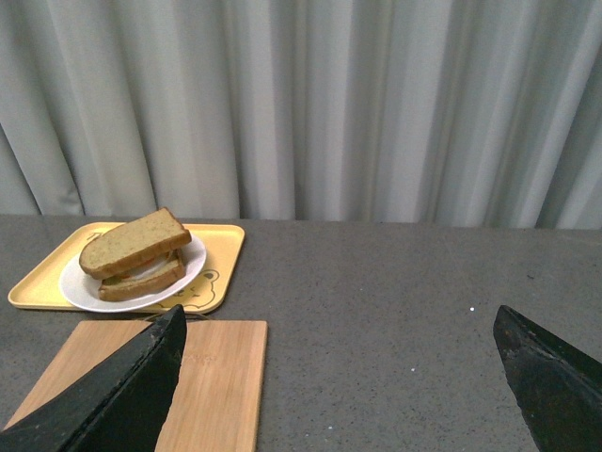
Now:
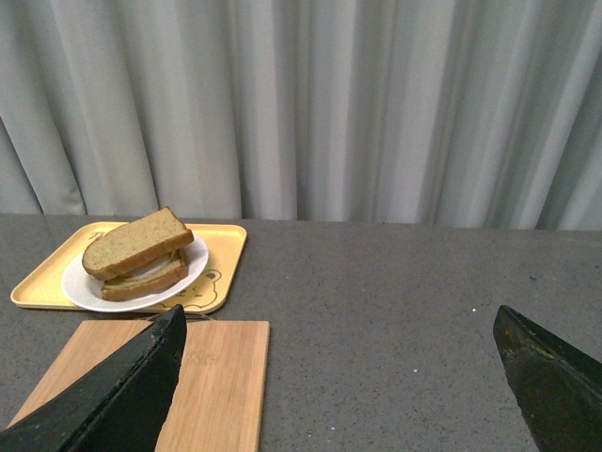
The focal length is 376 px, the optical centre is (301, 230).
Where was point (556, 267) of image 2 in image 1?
[554, 266]
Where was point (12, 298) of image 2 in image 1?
[10, 299]
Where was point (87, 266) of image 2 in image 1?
[83, 266]
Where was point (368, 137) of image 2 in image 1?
[365, 137]
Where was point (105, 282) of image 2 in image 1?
[103, 283]
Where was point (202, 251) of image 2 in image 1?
[200, 251]
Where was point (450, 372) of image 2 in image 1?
[447, 371]
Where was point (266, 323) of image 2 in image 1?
[264, 323]
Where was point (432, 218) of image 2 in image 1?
[430, 218]
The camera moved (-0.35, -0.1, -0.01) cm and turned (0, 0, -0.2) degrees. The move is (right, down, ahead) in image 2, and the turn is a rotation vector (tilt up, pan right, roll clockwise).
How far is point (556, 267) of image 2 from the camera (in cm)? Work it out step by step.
Same point in image 1: (554, 266)
Lens distortion: small
Corrected for the turn = (554, 266) rotated by (0, 0, 0.2) degrees = (554, 267)
Shift in x = 554 − 556 = -2 px, too small to triangulate
Estimated depth ≈ 60.0 cm
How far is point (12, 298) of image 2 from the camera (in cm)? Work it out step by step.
Same point in image 1: (10, 299)
Lens distortion: small
Corrected for the turn = (10, 299) rotated by (0, 0, 0.2) degrees = (10, 298)
Shift in x = 10 − 12 = -2 px, too small to triangulate
Estimated depth ≈ 51.9 cm
